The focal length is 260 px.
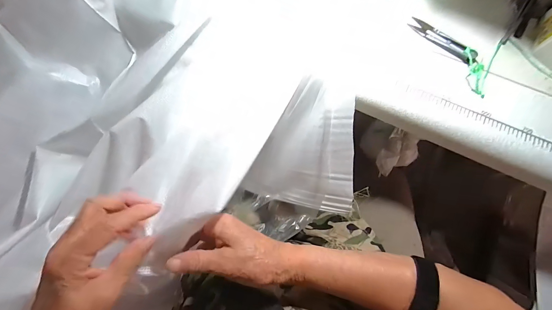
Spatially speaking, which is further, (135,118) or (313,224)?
(313,224)

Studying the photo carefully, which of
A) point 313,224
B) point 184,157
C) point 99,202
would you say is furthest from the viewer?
point 313,224

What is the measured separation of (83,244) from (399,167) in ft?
1.678

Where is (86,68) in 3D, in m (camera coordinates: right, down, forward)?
(-0.298, -0.137, 0.404)

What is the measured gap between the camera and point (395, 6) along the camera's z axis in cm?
37.6

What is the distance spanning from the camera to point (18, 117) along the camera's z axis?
0.373 meters

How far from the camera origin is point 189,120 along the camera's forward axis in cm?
30.1

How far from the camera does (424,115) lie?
32.7cm

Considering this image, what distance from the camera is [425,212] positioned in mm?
858

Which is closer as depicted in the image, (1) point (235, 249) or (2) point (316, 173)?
(1) point (235, 249)

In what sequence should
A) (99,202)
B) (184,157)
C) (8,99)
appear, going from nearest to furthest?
1. (99,202)
2. (184,157)
3. (8,99)

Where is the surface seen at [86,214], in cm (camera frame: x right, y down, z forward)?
(-16.6, 5.2, 22.4)

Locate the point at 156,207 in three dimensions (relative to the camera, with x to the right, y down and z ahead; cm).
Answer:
(-11.1, 4.9, 24.0)

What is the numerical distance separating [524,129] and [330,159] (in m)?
0.236

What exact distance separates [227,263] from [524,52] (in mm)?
458

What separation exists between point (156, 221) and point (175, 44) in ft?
0.728

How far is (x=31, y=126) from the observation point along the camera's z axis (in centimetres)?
38.4

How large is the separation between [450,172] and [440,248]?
0.243m

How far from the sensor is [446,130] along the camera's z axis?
1.059 ft

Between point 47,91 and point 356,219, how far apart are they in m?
0.555

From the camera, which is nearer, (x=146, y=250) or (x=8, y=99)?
(x=146, y=250)

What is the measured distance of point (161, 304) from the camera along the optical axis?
449mm

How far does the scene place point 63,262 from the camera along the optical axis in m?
0.197
